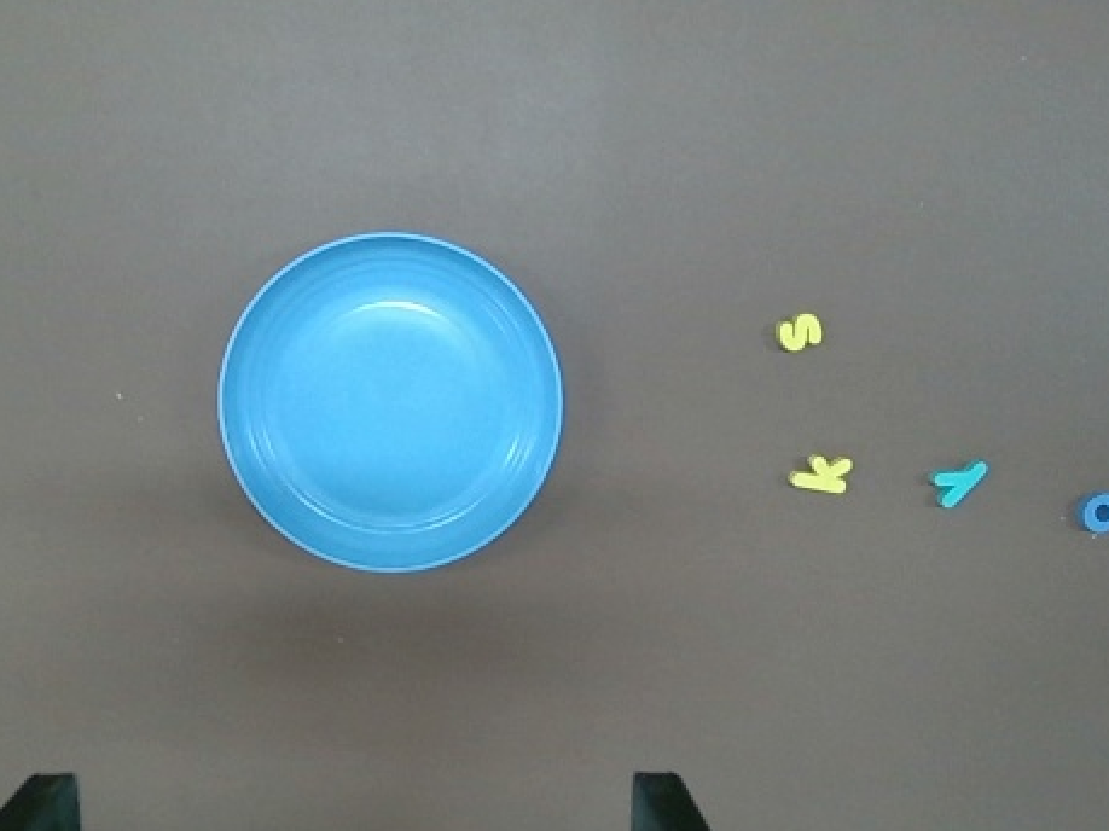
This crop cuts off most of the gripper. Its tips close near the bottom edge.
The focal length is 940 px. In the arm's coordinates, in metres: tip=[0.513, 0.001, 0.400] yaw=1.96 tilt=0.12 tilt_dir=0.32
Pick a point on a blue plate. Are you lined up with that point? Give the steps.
Blue plate: at (392, 375)
Spot straight below the gripper: (406, 406)
Gap right in the picture ≈ -0.008 m
Gap up in the picture ≈ 0.018 m
Picture right, in the arm's axes = (cos(yaw), sin(yaw)) = (cos(1.96), sin(1.96)) = (-0.379, 0.925)
Picture up, in the arm's axes = (-sin(yaw), cos(yaw)) = (-0.925, -0.379)
Move = gap right × picture right + gap up × picture up = -0.008 × (-0.379, 0.925) + 0.018 × (-0.925, -0.379) = (-0.014, -0.014) m
New position = tip + move = (0.513, 0.001) + (-0.014, -0.014) = (0.499, -0.013) m
Length of the move = √((-0.014)² + (-0.014)²) = 0.01980 m
Lined up (within 0.02 m)? 0.01980 < 0.02, so yes
